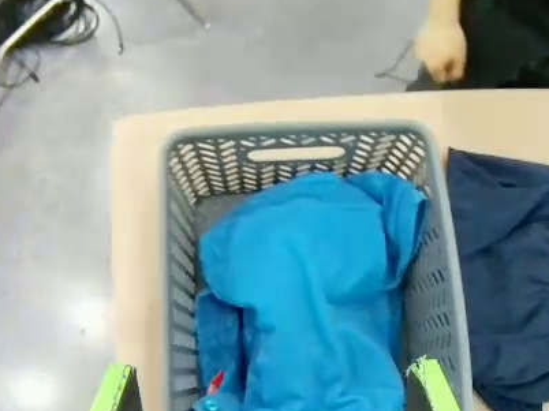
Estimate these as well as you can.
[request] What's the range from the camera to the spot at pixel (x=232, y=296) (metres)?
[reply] about 0.388 metres
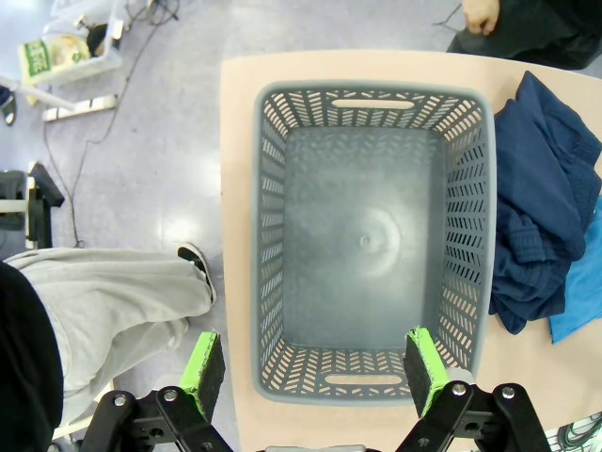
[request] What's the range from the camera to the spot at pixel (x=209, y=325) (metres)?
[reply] about 1.321 metres
